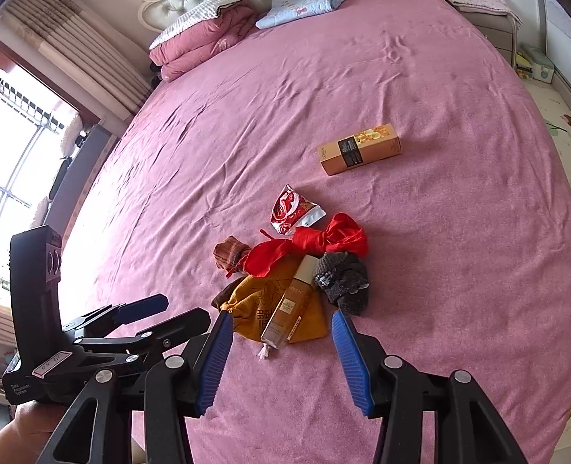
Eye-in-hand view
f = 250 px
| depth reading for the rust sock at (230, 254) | 36 cm |
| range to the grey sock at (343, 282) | 26 cm |
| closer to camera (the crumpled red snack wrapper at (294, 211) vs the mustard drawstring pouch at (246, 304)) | the mustard drawstring pouch |
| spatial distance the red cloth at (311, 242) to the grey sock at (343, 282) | 7 cm |
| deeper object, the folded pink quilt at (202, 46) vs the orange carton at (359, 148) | the folded pink quilt |
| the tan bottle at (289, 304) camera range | 28 cm |
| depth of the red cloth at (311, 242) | 30 cm |
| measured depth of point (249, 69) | 76 cm |
